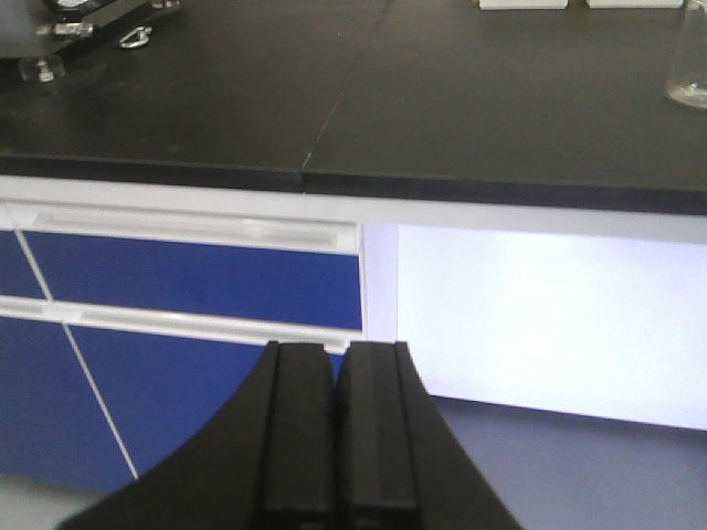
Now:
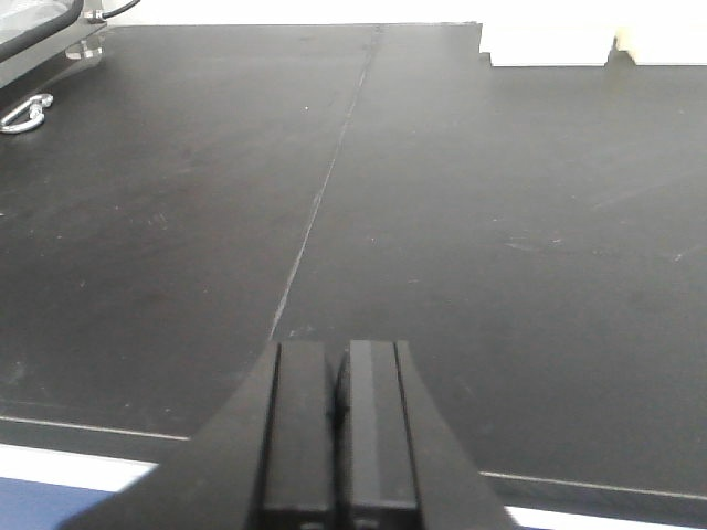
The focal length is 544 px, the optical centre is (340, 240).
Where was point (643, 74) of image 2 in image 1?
[594, 13]
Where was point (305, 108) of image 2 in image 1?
[338, 34]
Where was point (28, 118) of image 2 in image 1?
[137, 40]
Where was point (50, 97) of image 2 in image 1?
[150, 28]
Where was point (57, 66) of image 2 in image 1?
[147, 12]
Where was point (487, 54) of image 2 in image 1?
[477, 1]
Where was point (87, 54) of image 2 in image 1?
[168, 4]
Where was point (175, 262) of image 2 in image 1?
[256, 108]
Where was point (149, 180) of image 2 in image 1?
[231, 72]
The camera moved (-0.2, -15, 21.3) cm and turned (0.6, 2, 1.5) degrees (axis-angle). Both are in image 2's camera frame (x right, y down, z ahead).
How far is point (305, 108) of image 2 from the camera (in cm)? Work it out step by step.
Same point in image 1: (338, 34)
Lens distortion: small
Without the rotation = (338, 34) rotated by (-0.6, -2, -1.5) degrees = (314, 41)
Disparity in y = 41 - 108 = -67 px
Pixels from centre = 41 - 240 = -199 px
Depth = (focal length · move down - pixels from centre · move ahead) / disparity = (544 · (-15) - (-199) · 21.3) / (-67) = (-8160 - (-4238.7)) / (-67) = -3921.3 / (-67) = 58.5 cm
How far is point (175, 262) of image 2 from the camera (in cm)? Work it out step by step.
Same point in image 1: (256, 108)
Lens distortion: small
Without the rotation = (256, 108) rotated by (-0.6, -2, -1.5) degrees = (233, 116)
Disparity in y = 116 - 262 = -146 px
Pixels from centre = 116 - 240 = -124 px
Depth = (focal length · move down - pixels from centre · move ahead) / disparity = (544 · (-15) - (-124) · 21.3) / (-146) = (-8160 - (-2641.2)) / (-146) = -5518.8 / (-146) = 37.8 cm
